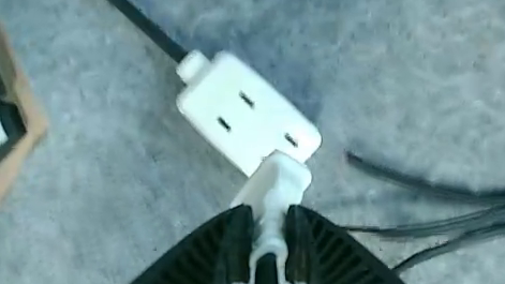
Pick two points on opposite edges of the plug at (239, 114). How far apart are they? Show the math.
Physical size ~ 3.1 cm
Endpoints: (213, 144), (268, 83)
Size in the image = sqrt((268 - 213)**2 + (144 - 83)**2) = 82 px
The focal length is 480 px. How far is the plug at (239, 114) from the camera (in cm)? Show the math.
Distance from the camera = focal length * physical size / size in the image = 480 * 3.1 / 82 = 18.1 cm
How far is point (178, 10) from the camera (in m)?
0.19
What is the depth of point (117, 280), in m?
0.20
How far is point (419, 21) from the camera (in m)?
0.20
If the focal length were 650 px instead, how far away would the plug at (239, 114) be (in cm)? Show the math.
Distance from the camera = focal length * physical size / size in the image = 650 * 3.1 / 82 = 24.6 cm
